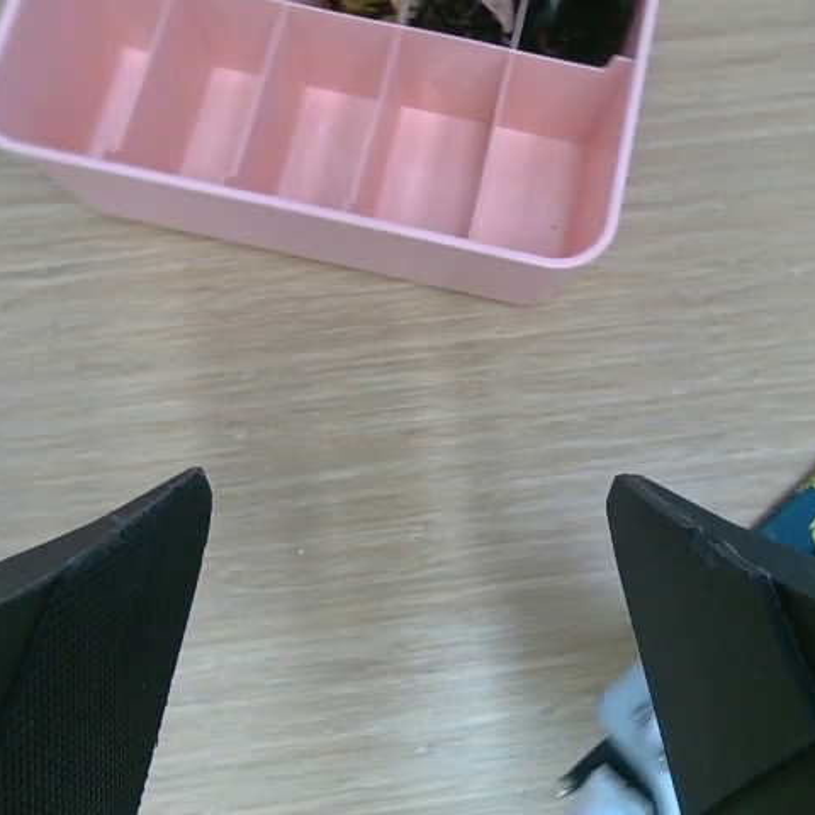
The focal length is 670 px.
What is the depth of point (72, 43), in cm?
35.3
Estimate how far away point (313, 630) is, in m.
0.346
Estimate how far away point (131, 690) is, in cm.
11.0
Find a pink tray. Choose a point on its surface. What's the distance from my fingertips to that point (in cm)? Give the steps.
Where the fingertips would meet: at (414, 493), depth: about 14.9 cm
Pink tray: at (309, 221), depth: about 31.3 cm
Ahead = object depth - fingertip depth = 31.3 - 14.9 = 16.4 cm
Right of the fingertips: about -5.3 cm
Down from the fingertips: about -10.8 cm
Distance = sqrt(ahead^2 + right^2 + down^2) = sqrt(16.4^2 + (-5.3)^2 + (-10.8)^2) = 20.3 cm
